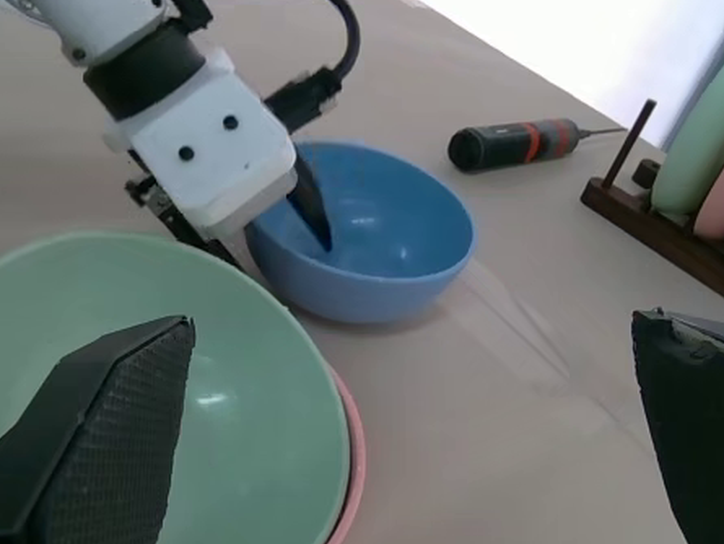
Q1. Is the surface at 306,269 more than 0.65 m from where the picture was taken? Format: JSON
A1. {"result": false}

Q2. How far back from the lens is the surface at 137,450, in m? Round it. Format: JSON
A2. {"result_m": 0.08}

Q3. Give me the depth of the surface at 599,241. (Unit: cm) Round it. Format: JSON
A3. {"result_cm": 53}

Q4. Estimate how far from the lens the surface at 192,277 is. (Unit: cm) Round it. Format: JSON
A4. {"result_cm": 26}

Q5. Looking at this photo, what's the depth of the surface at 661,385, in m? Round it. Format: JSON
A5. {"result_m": 0.09}

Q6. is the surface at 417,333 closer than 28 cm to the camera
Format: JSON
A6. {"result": false}

